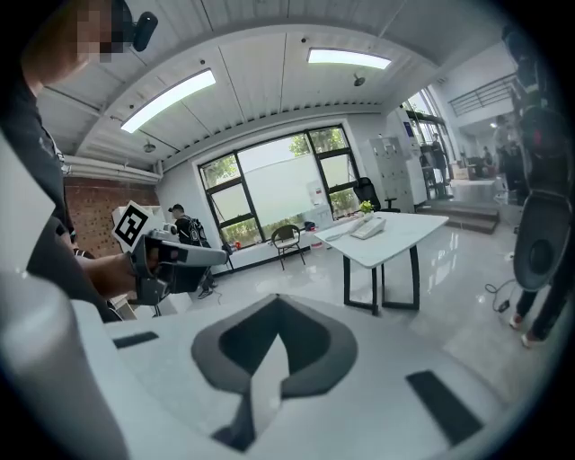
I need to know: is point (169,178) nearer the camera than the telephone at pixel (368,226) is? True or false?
False.
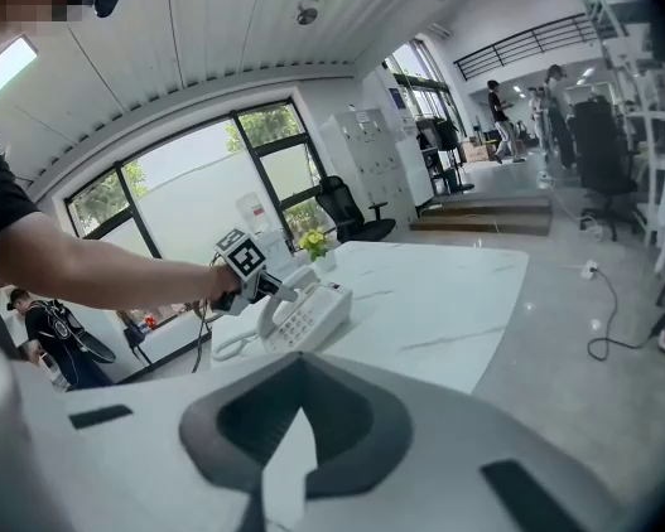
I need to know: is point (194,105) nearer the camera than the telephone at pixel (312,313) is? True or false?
False.
